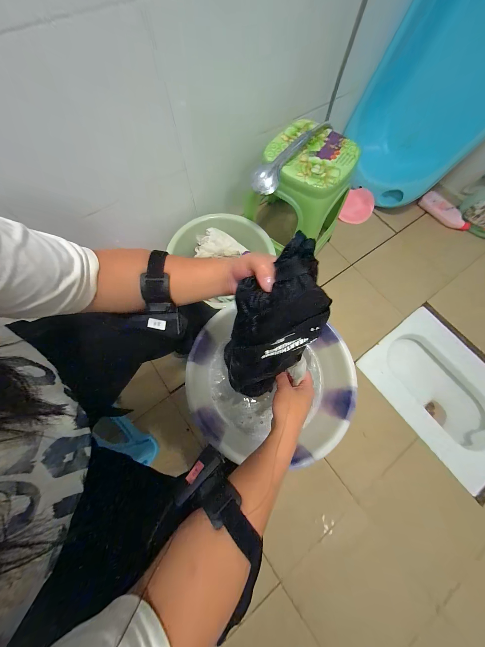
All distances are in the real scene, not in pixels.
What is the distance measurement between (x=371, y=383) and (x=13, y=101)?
116.5cm

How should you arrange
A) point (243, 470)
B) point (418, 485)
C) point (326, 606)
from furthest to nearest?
1. point (418, 485)
2. point (326, 606)
3. point (243, 470)

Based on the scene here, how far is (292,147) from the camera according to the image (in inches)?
22.01

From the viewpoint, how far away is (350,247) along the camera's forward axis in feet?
2.866

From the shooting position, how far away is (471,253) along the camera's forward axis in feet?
2.748

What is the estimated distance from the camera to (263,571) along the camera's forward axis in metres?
0.544

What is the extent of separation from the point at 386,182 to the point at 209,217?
759 mm

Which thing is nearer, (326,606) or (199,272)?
(199,272)

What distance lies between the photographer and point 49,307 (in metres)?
0.222

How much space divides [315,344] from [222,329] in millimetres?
306

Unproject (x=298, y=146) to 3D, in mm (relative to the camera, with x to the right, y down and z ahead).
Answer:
(154, -485, 566)

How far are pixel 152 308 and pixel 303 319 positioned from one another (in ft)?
0.653

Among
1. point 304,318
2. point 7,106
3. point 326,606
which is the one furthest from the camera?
point 326,606

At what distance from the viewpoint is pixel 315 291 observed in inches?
7.01

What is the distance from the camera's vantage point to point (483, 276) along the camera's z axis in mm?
825

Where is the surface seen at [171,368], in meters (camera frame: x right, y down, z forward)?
(-0.245, 0.154, 0.708)

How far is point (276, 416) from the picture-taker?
0.279 metres

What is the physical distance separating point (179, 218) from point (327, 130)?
1.811 ft

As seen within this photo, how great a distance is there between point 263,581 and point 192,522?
577 mm

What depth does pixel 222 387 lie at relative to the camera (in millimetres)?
671

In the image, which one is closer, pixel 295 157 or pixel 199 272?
pixel 199 272

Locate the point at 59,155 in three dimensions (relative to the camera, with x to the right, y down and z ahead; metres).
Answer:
(-0.485, -0.444, 0.545)

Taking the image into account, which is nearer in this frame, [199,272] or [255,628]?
[199,272]
